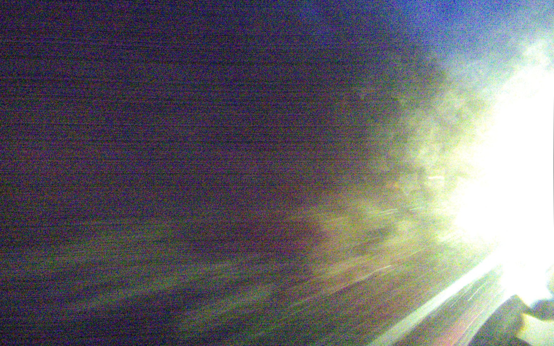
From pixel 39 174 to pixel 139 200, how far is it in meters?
1.36

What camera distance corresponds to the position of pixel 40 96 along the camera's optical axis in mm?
5798

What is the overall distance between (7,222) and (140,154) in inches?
92.3

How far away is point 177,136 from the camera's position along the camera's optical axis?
249 inches

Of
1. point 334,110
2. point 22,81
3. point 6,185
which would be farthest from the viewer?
point 334,110

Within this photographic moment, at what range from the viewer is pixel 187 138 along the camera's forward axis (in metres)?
6.46

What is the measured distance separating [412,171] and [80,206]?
34.0ft

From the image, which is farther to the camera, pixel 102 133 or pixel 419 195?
pixel 419 195

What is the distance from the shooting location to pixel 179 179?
5234 mm

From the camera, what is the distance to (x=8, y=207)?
336 cm

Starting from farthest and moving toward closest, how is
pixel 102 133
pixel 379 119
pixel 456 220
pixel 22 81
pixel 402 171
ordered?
pixel 379 119, pixel 402 171, pixel 456 220, pixel 22 81, pixel 102 133

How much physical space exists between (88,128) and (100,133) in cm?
32

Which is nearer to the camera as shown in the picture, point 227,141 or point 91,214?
point 91,214

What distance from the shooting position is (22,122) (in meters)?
4.65

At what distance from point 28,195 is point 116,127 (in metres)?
2.96

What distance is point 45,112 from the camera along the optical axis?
5209 mm

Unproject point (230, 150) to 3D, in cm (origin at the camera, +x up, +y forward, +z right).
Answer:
(43, 684, -102)

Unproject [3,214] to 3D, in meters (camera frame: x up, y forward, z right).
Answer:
(-0.50, 3.28, -3.09)

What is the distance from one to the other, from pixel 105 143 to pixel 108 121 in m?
1.34

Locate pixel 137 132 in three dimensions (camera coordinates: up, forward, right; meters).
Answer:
(0.76, 6.05, -2.86)

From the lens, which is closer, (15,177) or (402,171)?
(15,177)

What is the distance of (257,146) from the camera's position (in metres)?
8.11

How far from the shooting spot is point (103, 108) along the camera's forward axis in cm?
668
